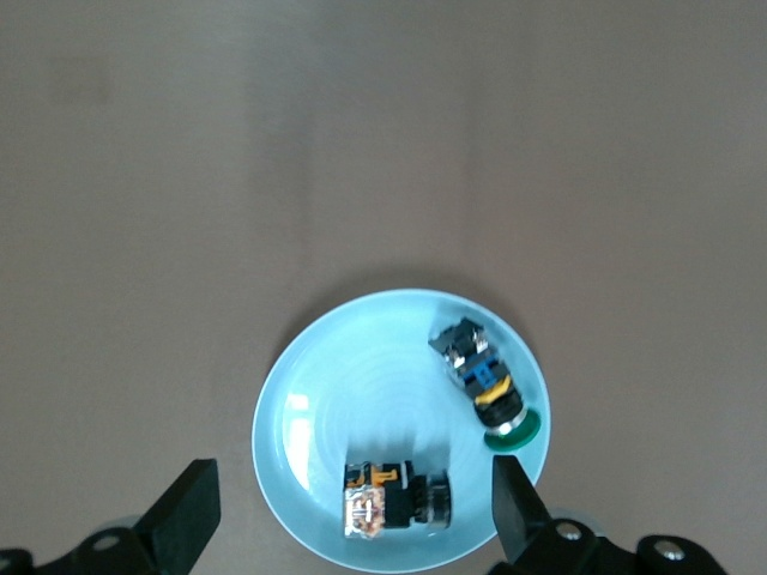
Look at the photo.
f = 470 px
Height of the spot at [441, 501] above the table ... 2.8 centimetres
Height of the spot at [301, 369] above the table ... 0.0 centimetres
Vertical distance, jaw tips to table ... 12.8 centimetres
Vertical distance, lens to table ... 28.2 centimetres
